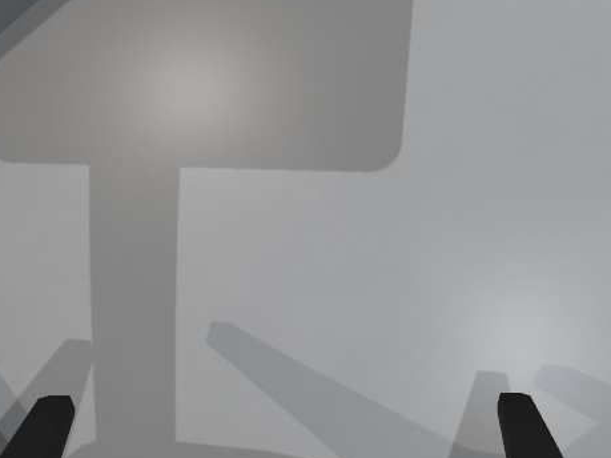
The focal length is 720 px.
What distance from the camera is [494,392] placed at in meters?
0.144

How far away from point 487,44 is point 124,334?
0.102m

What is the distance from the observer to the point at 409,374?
5.85 inches

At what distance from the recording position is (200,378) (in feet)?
0.542

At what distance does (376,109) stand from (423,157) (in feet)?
0.041

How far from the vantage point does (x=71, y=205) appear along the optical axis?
0.531ft

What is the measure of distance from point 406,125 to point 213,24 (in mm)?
42

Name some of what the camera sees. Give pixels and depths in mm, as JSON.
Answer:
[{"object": "tray", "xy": [349, 232], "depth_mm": 143}]

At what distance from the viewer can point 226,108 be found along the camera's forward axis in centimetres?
14.4

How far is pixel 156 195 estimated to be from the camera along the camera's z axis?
0.154 m

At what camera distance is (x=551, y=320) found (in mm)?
136

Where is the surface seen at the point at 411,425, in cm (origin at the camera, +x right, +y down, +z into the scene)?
(2.3, 4.2, 15.2)

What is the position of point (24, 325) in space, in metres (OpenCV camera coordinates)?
(-0.067, 0.023, 0.176)

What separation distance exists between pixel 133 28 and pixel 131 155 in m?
0.026

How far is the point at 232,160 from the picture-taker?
14.7cm
